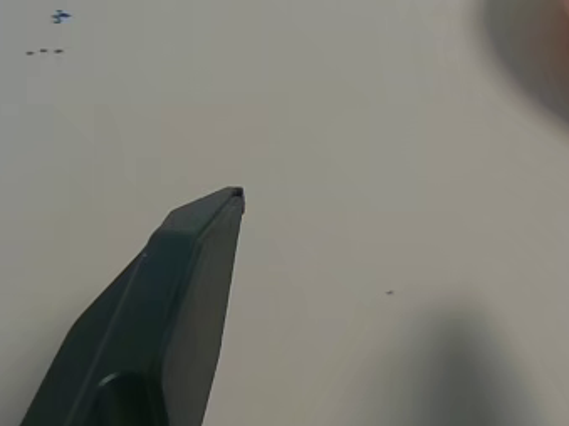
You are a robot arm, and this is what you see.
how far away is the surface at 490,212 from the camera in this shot Looks like 176 millimeters.
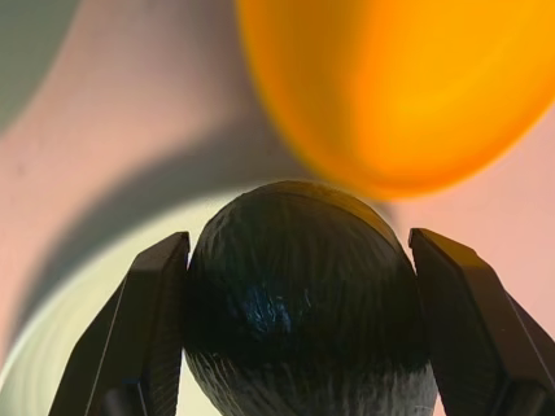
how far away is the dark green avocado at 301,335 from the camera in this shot Looks like 101 millimeters.
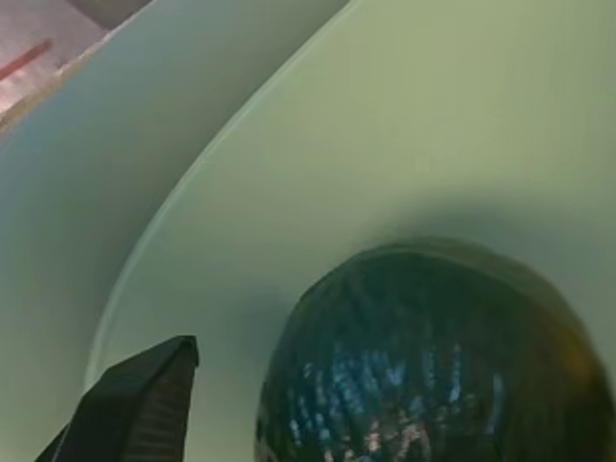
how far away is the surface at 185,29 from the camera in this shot Looks like 154 millimeters.
